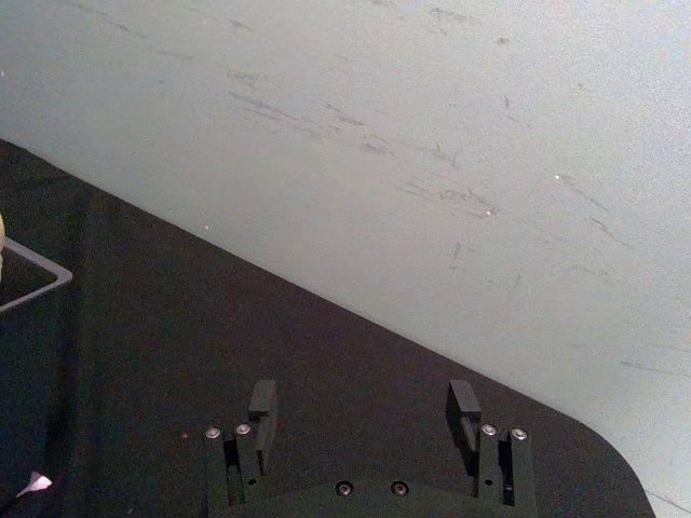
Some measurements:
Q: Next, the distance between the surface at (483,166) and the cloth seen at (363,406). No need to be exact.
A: 23 centimeters
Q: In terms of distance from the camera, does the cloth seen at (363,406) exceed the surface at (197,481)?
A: yes
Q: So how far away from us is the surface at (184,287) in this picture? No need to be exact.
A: 38 centimeters
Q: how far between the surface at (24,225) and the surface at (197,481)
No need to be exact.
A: 29 centimeters
